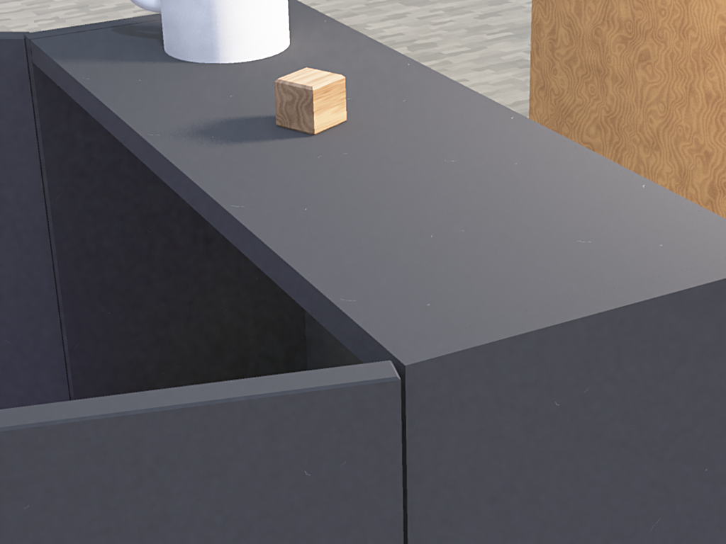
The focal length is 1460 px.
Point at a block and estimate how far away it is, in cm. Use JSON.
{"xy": [310, 100], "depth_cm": 73.0}
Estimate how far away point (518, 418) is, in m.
0.551
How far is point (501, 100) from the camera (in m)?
3.733
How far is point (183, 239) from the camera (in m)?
1.013
